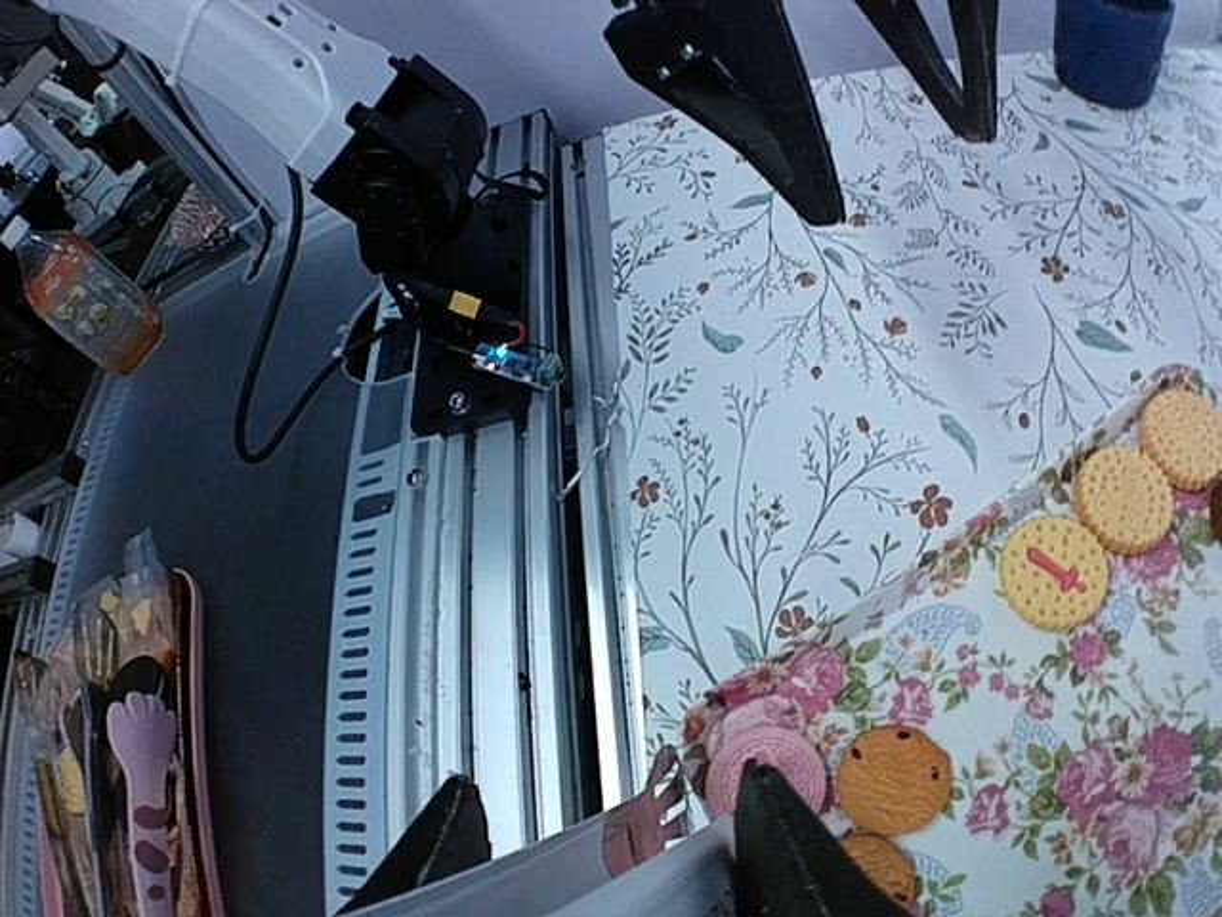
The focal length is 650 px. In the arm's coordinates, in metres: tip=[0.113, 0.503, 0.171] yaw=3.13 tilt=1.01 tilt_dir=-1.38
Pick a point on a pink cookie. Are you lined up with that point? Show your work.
Pink cookie: pixel (795, 749)
Where the gripper would land if it went straight down: (745, 791)
Offset right in the image: about 0.020 m
Offset up in the image: about 0.014 m
Image right, in the arm's axes = (cos(yaw), sin(yaw)) = (cos(3.13), sin(3.13)) = (-1.000, 0.012)
Image up, in the arm's axes = (-sin(yaw), cos(yaw)) = (-0.012, -1.000)
Move = offset right * image right + offset up * image up = 0.020 * (-1.000, 0.012) + 0.014 * (-0.012, -1.000) = (-0.020, -0.014) m
Target = tip + move = (0.113, 0.503) + (-0.020, -0.014) = (0.093, 0.489) m
Distance to move = sqrt((-0.020)^2 + (-0.014)^2) = 0.024 m
Lined up (within 0.02 m)? 0.024 >= 0.02, so no
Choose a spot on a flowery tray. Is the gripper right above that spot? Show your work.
Flowery tray: pixel (1079, 734)
Where the gripper would land if it went straight down: (745, 791)
Offset right in the image: about 0.132 m
Offset up in the image: about 0.000 m
Image right, in the arm's axes = (cos(yaw), sin(yaw)) = (cos(3.13), sin(3.13)) = (-1.000, 0.012)
Image up, in the arm's axes = (-sin(yaw), cos(yaw)) = (-0.012, -1.000)
Move = offset right * image right + offset up * image up = 0.132 * (-1.000, 0.012) + 0.000 * (-0.012, -1.000) = (-0.132, 0.002) m
Target = tip + move = (0.113, 0.503) + (-0.132, 0.002) = (-0.019, 0.505) m
Distance to move = sqrt((-0.132)^2 + 0.002^2) = 0.132 m
Lined up (within 0.02 m)? 0.132 >= 0.02, so no
